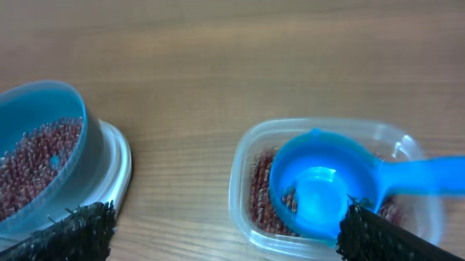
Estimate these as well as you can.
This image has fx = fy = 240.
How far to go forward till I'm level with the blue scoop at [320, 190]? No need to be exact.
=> About 10 centimeters along the axis.
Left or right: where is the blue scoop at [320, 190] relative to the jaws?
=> Confirmed: right.
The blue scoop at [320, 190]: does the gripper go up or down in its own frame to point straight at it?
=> Shift down.
